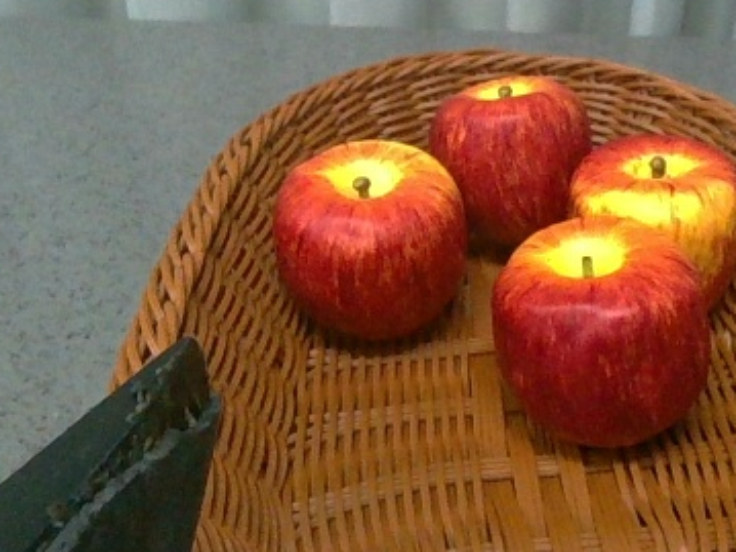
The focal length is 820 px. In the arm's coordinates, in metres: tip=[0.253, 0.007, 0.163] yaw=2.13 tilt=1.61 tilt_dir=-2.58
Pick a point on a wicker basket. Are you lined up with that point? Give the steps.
Wicker basket: pixel (390, 514)
Where the gripper would land if it went straight down: below the picture
Offset right in the picture ~ -0.027 m
Offset up in the picture ~ 0.092 m
Picture right, in the arm's axes = (cos(yaw), sin(yaw)) = (cos(2.13), sin(2.13)) = (-0.531, 0.848)
Picture up, in the arm's axes = (-sin(yaw), cos(yaw)) = (-0.848, -0.531)
Move = offset right * picture right + offset up * picture up = -0.027 * (-0.531, 0.848) + 0.092 * (-0.848, -0.531) = (-0.064, -0.072) m
New position = tip + move = (0.253, 0.007) + (-0.064, -0.072) = (0.189, -0.065) m
Length of the move = sqrt((-0.064)**2 + (-0.072)**2) = 0.096 m
Lined up (within 0.02 m)? 0.096 >= 0.02, so no
